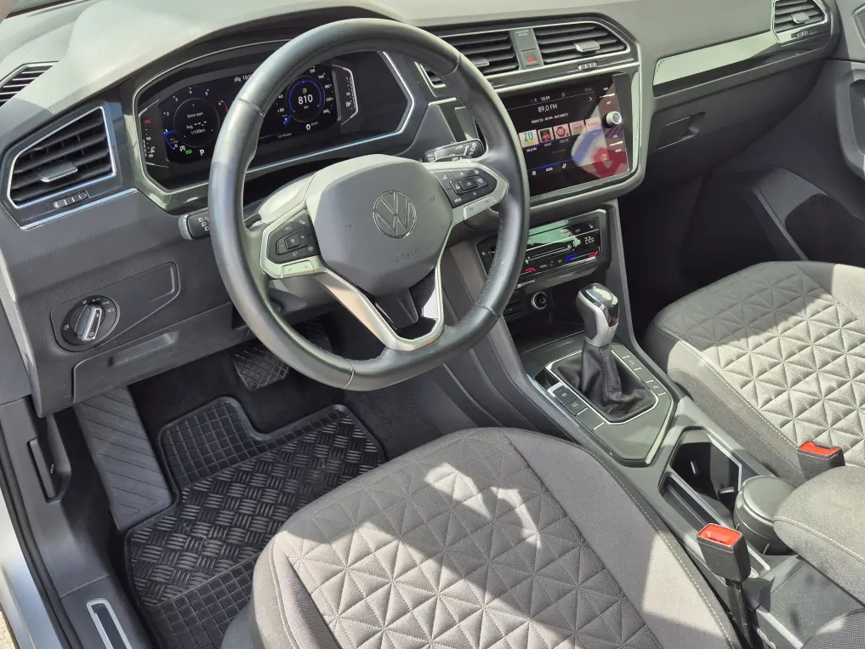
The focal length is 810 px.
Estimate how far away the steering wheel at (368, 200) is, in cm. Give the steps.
Edge pixels: (368, 18), (368, 391)
Actual size ≈ 39.5 cm
Size in pixels = 391 - 18 = 373 px
Depth = focal length * actual size / size in pixels = 810 * 39.5 / 373 = 85.8 cm
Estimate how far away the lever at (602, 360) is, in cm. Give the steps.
Edge pixels: (578, 291), (624, 419)
Actual size ≈ 19.7 cm
Size in pixels = sqrt((624 - 578)^2 + (419 - 291)^2) = 136 px
Depth = focal length * actual size / size in pixels = 810 * 19.7 / 136 = 117.3 cm
